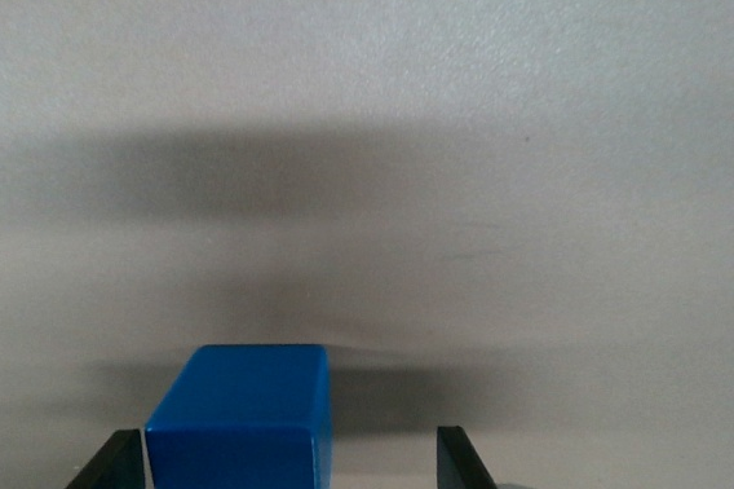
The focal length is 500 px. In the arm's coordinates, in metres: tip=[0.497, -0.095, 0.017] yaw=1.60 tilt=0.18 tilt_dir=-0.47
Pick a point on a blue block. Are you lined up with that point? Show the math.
Blue block: pixel (239, 450)
Going straight down, the gripper lands at: (290, 435)
Gap right in the image ≈ -0.011 m
Gap up in the image ≈ 0.014 m, ignoring height (the point only appears below the landing spot because of the viewpoint)
Image right, in the arm's axes = (cos(yaw), sin(yaw)) = (cos(1.60), sin(1.60)) = (-0.029, 1.000)
Image up, in the arm's axes = (-sin(yaw), cos(yaw)) = (-1.000, -0.029)
Move = gap right × image right + gap up × image up = -0.011 × (-0.029, 1.000) + 0.014 × (-1.000, -0.029) = (-0.014, -0.011) m
Target = tip + move = (0.497, -0.095) + (-0.014, -0.011) = (0.483, -0.106) m
Distance to move = √((-0.014)² + (-0.011)²) = 0.018 m
Lined up (within 0.02 m)? 0.018 < 0.02, so yes
